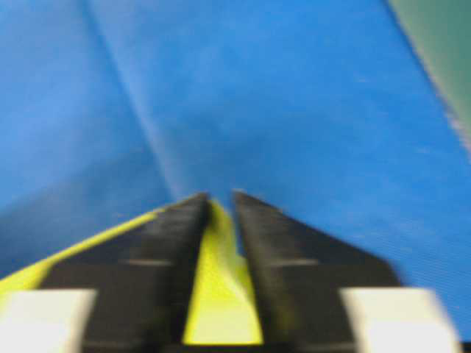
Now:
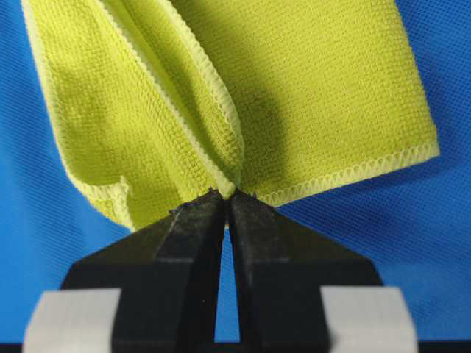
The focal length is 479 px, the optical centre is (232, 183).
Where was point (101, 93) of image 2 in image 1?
out of view
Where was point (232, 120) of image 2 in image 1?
out of view
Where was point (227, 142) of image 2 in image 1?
out of view
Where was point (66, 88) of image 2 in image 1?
out of view
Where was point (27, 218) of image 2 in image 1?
out of view
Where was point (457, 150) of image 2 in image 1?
out of view
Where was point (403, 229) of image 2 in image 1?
out of view
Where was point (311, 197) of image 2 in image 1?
out of view
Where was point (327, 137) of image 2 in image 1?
out of view
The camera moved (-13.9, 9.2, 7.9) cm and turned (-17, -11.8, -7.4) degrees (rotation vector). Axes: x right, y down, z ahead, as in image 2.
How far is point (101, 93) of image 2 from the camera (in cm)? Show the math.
Same point in image 1: out of view, so can't triangulate
Depth ≈ 18.6 cm
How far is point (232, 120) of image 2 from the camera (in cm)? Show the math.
Same point in image 1: out of view, so can't triangulate
Depth ≈ 16.6 cm
